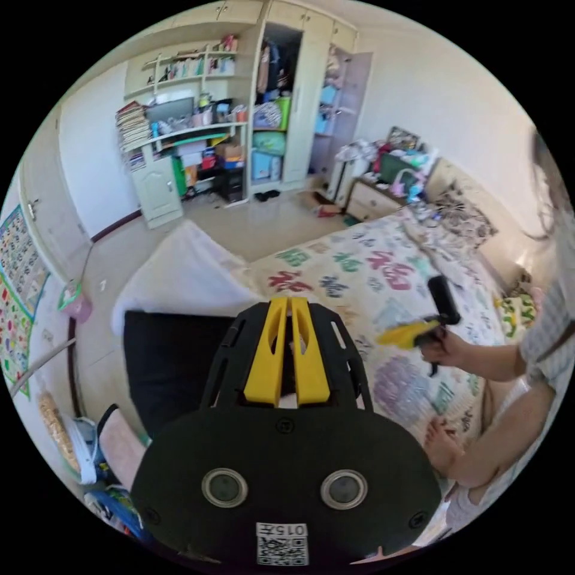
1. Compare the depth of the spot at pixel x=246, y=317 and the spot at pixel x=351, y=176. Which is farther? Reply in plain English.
In this photo, of the spot at pixel x=246, y=317 and the spot at pixel x=351, y=176, the more distant one is the spot at pixel x=351, y=176.
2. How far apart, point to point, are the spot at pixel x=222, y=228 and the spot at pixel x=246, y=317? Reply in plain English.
The vector from the spot at pixel x=222, y=228 to the spot at pixel x=246, y=317 has a length of 5.7 feet.
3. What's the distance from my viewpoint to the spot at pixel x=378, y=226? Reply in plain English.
Measured from the camera, the spot at pixel x=378, y=226 is 3.0 feet away.
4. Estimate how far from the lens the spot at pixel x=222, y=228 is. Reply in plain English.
The spot at pixel x=222, y=228 sits 5.1 feet from the camera.
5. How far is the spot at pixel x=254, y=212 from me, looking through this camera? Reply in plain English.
Along the camera's viewing axis, the spot at pixel x=254, y=212 is 5.8 feet out.
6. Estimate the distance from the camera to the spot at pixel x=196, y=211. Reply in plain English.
Relative to the camera, the spot at pixel x=196, y=211 sits at a depth of 5.7 feet.
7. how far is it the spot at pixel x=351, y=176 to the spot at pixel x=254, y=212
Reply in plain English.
The distance from the spot at pixel x=351, y=176 to the spot at pixel x=254, y=212 is 3.9 feet.
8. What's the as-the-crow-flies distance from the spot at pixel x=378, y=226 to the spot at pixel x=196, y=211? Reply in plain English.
The straight-line distance between the spot at pixel x=378, y=226 and the spot at pixel x=196, y=211 is 6.5 feet.
